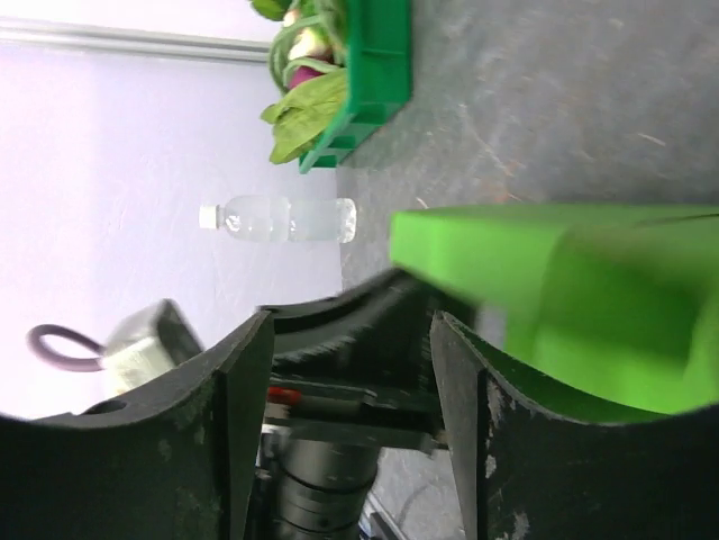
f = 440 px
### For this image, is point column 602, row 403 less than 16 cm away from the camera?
Yep

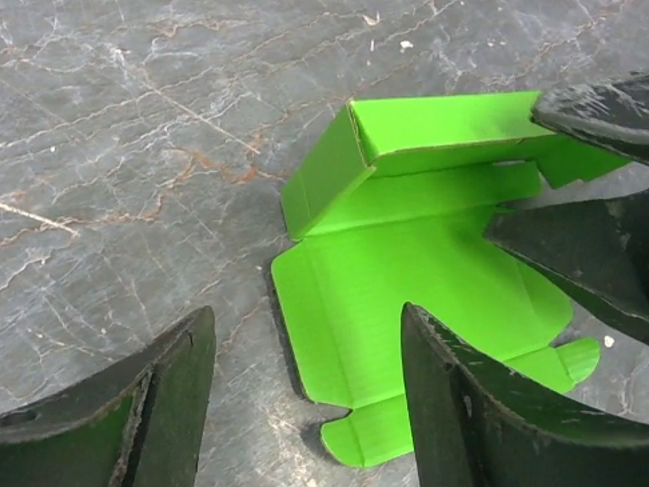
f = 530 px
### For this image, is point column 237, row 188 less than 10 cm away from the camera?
Nope

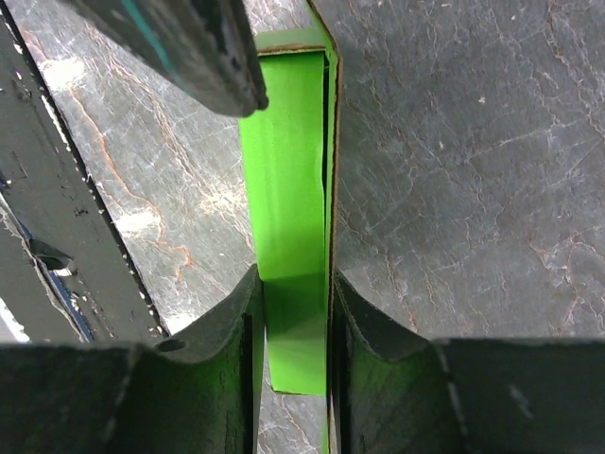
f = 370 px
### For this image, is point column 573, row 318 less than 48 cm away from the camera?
Yep

